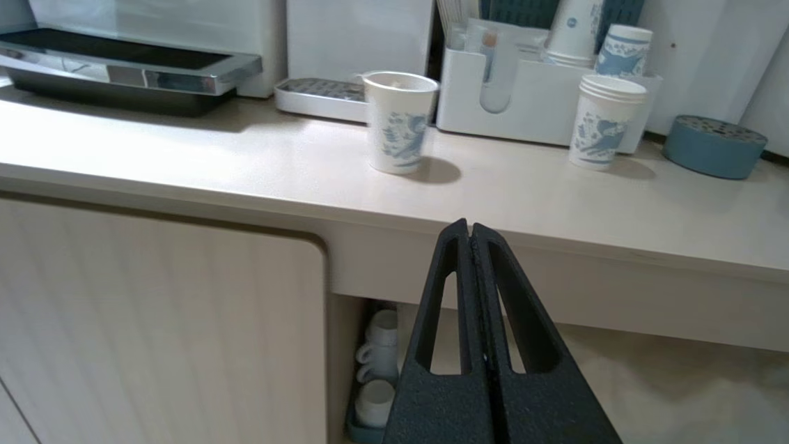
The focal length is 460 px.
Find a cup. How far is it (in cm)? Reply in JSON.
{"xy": [400, 93], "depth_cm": 42.3}
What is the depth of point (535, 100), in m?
0.58
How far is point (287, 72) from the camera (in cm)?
64.6
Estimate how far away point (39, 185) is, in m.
0.41
